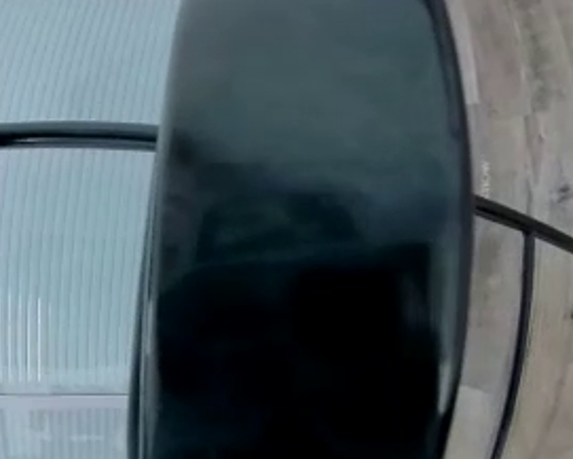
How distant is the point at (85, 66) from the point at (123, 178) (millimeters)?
That's roughly 300 millimeters.
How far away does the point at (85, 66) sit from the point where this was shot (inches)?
I'd say 27.0 inches.
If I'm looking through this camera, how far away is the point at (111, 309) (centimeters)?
It's roughly 64.1 centimeters from the lens.
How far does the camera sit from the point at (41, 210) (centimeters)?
60.2 centimeters.
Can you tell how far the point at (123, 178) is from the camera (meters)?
That's 0.701 meters.
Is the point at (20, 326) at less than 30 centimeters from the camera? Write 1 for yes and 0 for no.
0
